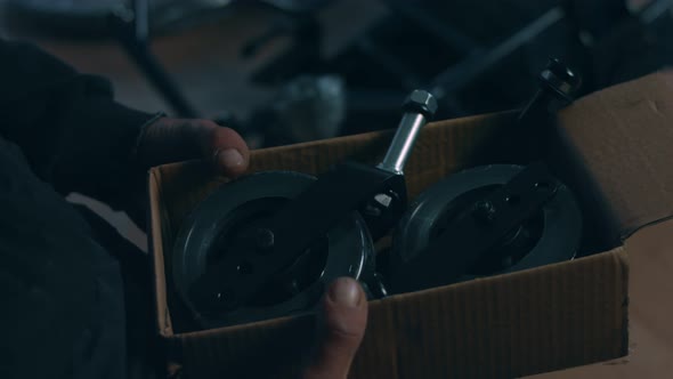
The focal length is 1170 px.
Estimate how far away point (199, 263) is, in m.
0.624
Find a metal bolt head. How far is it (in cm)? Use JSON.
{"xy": [559, 77], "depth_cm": 65.1}
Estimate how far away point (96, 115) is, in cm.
72.5
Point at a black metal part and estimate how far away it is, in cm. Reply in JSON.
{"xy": [297, 230], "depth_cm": 61.3}
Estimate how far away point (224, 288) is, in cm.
60.3
